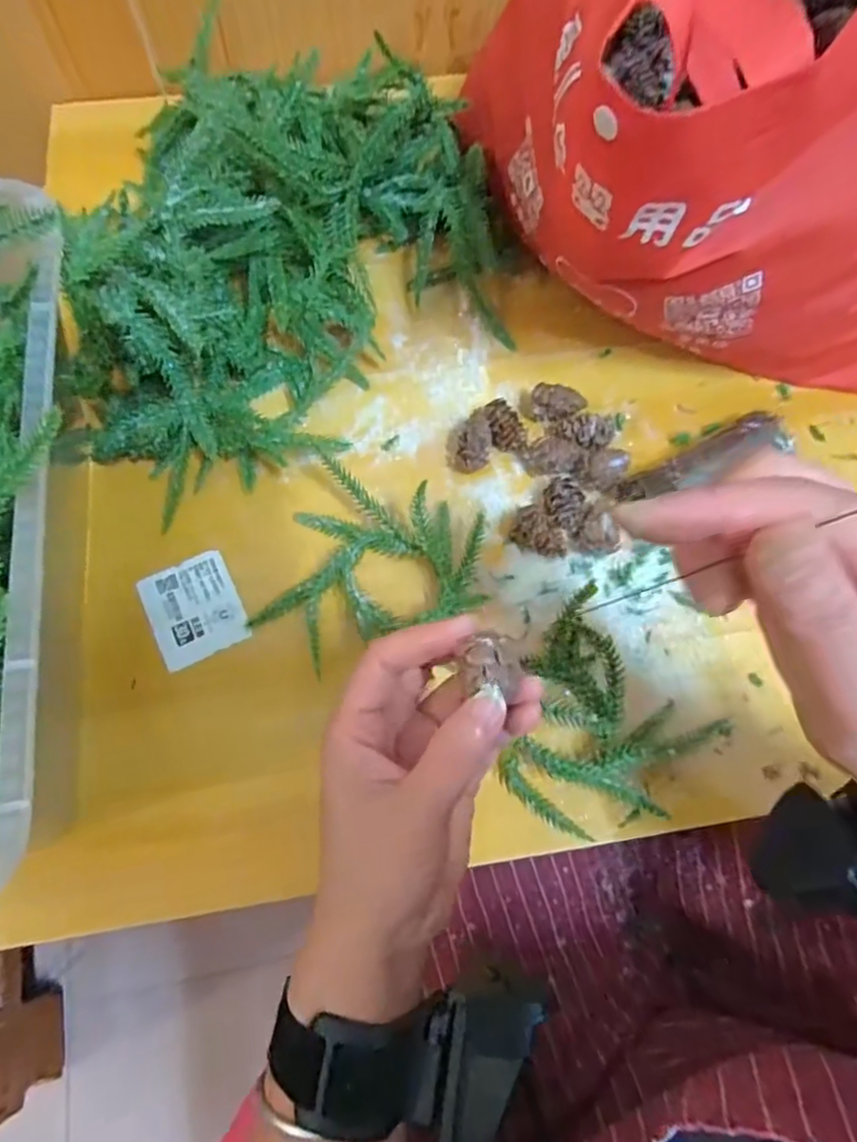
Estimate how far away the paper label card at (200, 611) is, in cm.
36.0
